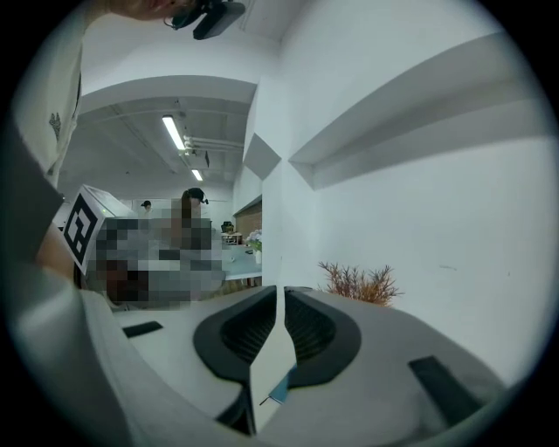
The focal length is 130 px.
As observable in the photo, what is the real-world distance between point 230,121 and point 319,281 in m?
2.873

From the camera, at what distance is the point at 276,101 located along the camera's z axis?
0.628 m

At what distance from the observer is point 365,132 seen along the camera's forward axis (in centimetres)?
37.2

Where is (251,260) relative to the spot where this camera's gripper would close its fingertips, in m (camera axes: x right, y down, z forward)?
(-0.293, 0.336, 1.207)

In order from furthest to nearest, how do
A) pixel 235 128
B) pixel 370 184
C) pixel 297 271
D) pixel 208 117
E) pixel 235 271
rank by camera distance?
pixel 235 128, pixel 208 117, pixel 235 271, pixel 297 271, pixel 370 184

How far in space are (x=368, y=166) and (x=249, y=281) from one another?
230.5cm

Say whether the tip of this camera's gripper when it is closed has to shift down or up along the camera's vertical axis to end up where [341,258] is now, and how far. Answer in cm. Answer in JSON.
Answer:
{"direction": "down", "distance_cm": 10.3}

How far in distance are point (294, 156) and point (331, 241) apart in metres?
0.443

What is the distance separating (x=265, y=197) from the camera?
93.3cm

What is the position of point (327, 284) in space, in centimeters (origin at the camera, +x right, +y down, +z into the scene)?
(23.3, 30.6, 60.4)

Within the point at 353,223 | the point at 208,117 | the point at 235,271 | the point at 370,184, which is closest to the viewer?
the point at 370,184

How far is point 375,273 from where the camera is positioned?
0.381 m

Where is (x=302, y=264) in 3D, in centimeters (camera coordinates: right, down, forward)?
(12.0, 22.6, 68.6)

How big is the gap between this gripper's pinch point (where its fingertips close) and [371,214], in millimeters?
451

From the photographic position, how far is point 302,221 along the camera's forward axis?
68.4 centimetres

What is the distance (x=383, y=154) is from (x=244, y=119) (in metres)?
2.575

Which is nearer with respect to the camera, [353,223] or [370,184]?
[370,184]

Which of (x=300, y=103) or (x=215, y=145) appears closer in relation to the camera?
(x=300, y=103)

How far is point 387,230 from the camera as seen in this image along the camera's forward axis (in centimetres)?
35.4

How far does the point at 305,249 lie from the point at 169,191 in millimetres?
5296

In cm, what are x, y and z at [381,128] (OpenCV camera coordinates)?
(34.4, -32.2, 32.7)

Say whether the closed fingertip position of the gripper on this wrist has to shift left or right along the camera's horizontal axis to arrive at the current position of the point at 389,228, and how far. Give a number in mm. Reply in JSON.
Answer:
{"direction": "right", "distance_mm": 352}

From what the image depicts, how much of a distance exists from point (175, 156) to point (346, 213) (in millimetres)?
4694

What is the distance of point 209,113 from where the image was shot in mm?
1773

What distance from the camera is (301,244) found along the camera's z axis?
0.682 metres

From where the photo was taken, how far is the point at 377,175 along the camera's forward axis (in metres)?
0.375

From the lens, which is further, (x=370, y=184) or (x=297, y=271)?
(x=297, y=271)
